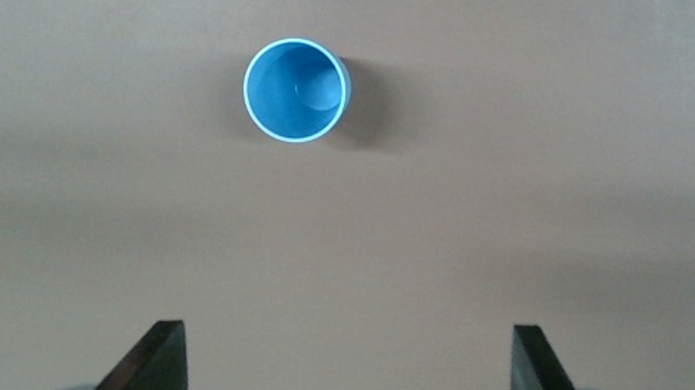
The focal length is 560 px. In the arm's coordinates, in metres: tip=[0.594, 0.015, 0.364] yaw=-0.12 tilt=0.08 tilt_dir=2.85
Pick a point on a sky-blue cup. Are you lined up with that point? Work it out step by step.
Sky-blue cup: pixel (295, 89)
Spot straight below the gripper: (405, 158)
Error right in the image ≈ -0.101 m
Error up in the image ≈ 0.067 m
Image right, in the arm's axes = (cos(yaw), sin(yaw)) = (cos(-0.12), sin(-0.12)) = (0.993, -0.120)
Image up, in the arm's axes = (-sin(yaw), cos(yaw)) = (0.120, 0.993)
Move = error right × image right + error up × image up = -0.101 × (0.993, -0.120) + 0.067 × (0.120, 0.993) = (-0.092, 0.079) m
Goal = tip + move = (0.594, 0.015) + (-0.092, 0.079) = (0.502, 0.094) m
Length of the move = √((-0.092)² + 0.079²) = 0.121 m
Lined up (within 0.02 m)? 0.121 ≥ 0.02, so no
